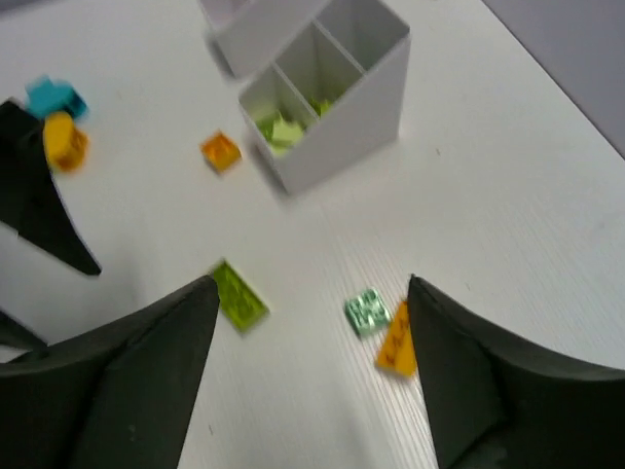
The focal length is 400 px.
(1) Let me know the depth of the small orange lego at (220, 150).
Solution: Approx. 44.3 centimeters
(2) Find the left/right offset of the small orange lego at (220, 150) relative to the tips of the gripper.
Solution: Left 11.6 centimeters
